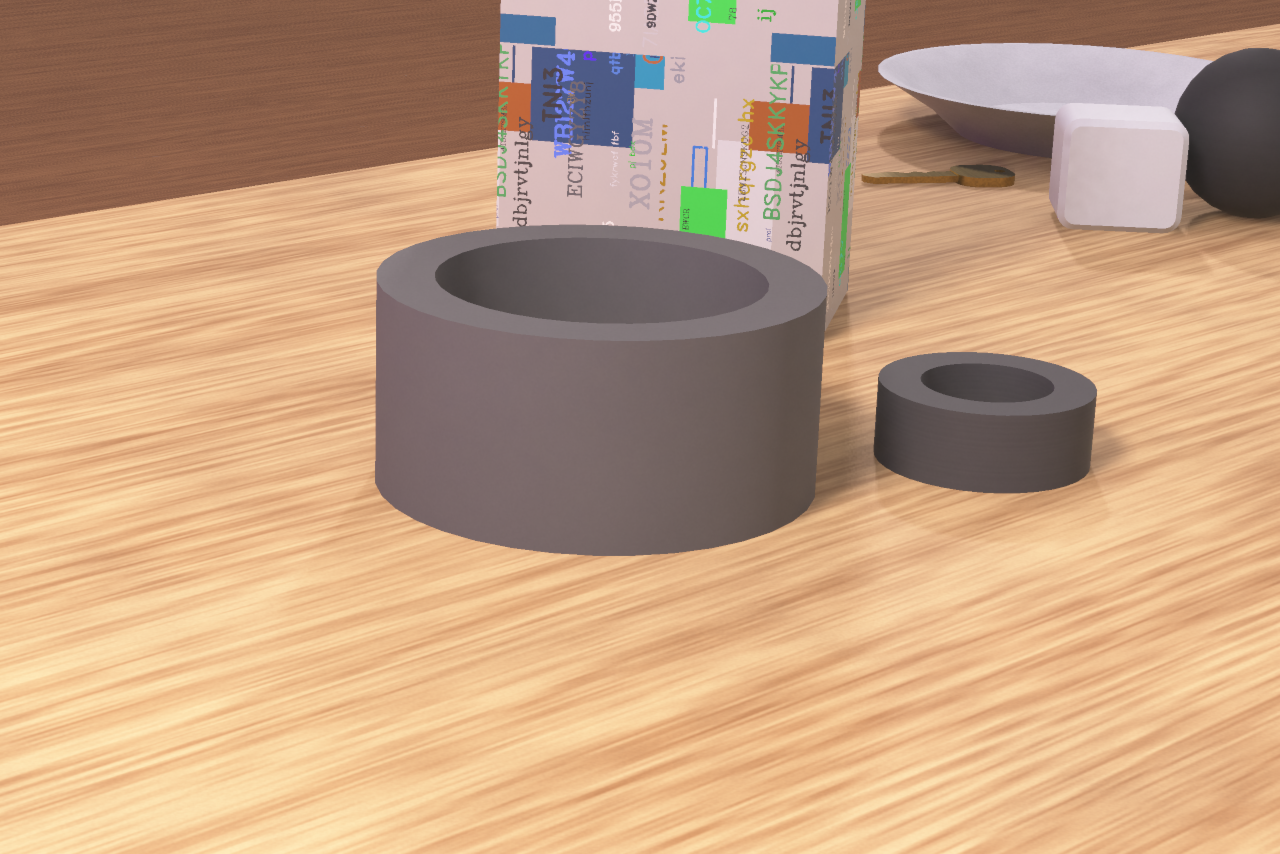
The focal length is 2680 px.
Q: For this image, determine the depth of the key at (955, 175).
A: 93.6 cm
Q: Tell me the distance from the viewpoint to the ball at (1235, 132).
A: 87.2 cm
Q: The spot at pixel (762, 26) and the charger at (1118, 168): which is further from the camera?
A: The charger at (1118, 168)
Q: Estimate the camera's range to the spot at pixel (1158, 555).
A: 58.7 cm
Q: Need to know the nearer one: the spot at pixel (1083, 30) or the spot at pixel (611, 529).
A: The spot at pixel (611, 529)
Q: Is the spot at pixel (557, 265) in excess of 150 cm from the lens?
A: No
Q: Depth estimate for the spot at pixel (1110, 226), please.
A: 87.5 cm
Q: Where along the depth axis is the spot at pixel (1251, 616), counting from the camera?
A: 55.4 cm
